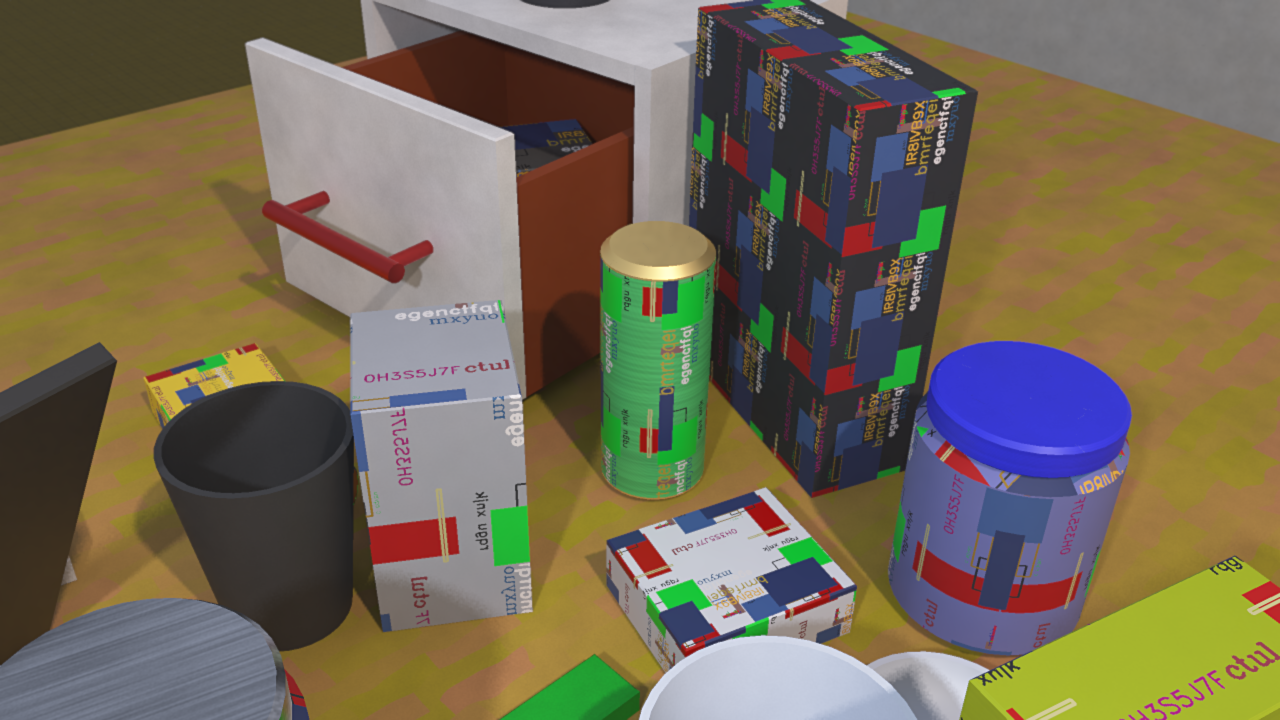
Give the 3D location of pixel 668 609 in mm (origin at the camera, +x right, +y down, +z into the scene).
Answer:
(12, 104, 489)

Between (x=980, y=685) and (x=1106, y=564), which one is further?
(x=1106, y=564)

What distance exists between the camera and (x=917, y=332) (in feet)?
1.848

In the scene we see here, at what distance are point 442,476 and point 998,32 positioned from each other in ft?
10.407

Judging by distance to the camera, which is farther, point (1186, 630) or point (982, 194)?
point (982, 194)

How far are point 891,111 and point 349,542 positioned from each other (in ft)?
0.957

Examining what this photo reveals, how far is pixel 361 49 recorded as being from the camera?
3.891 meters

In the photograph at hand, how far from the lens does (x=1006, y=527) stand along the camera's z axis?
1.526 feet

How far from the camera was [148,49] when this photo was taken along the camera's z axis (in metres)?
3.859

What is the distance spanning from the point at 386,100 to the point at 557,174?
0.094 metres

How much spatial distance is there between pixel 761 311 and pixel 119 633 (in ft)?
1.203

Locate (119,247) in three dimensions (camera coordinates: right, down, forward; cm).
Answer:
(-35.6, -7.7, 80.5)

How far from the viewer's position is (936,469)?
0.476 m

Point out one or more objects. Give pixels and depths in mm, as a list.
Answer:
- box [441,462]: 471 mm
- can [655,357]: 540 mm

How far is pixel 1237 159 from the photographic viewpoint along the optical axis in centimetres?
95.9

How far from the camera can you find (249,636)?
0.309m

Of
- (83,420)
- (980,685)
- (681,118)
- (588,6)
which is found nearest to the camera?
(980,685)

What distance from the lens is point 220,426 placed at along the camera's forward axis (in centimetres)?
50.3
